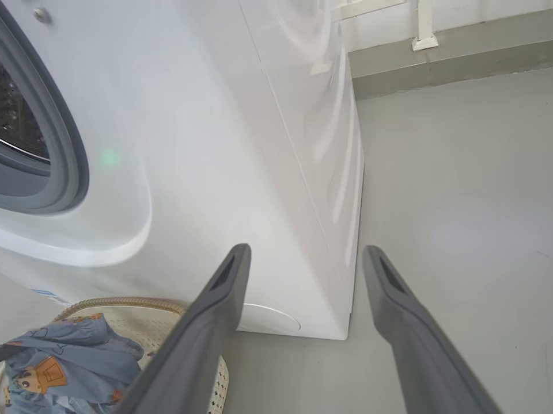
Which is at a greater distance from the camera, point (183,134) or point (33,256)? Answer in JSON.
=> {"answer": "point (33,256)"}
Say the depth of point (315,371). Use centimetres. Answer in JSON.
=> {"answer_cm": 37.8}
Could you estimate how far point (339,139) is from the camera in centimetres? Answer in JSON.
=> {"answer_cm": 38.5}
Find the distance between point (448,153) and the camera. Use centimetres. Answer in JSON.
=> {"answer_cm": 57.5}
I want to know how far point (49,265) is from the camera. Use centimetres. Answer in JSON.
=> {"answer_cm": 41.2}
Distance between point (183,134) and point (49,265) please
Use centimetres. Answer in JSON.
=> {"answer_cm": 37.6}
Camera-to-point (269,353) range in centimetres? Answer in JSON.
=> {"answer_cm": 41.9}
